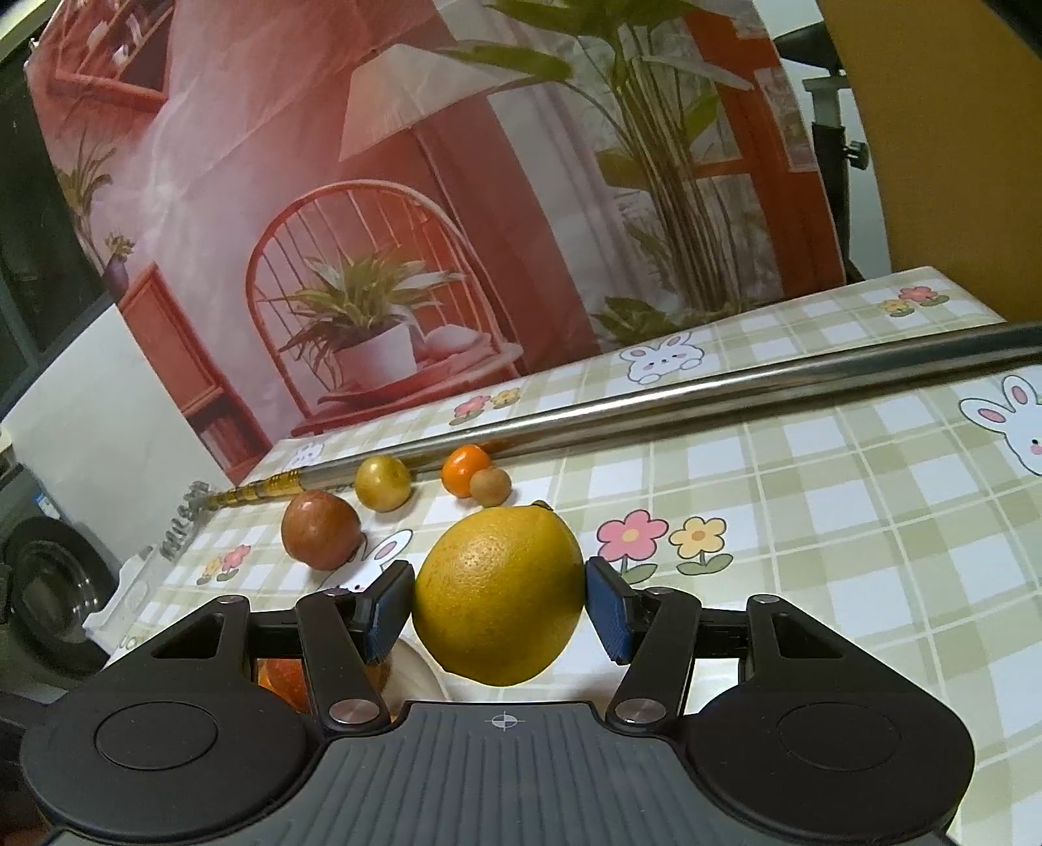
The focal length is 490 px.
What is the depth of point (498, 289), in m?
0.660
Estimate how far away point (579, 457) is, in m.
0.347
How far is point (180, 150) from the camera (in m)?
0.560
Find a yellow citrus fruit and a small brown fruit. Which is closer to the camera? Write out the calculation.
Yellow citrus fruit: pixel (501, 586), depth ≈ 11.6 cm
Small brown fruit: pixel (320, 524), depth ≈ 34.2 cm
Compare the depths: 11.6 < 34.2
Answer: yellow citrus fruit
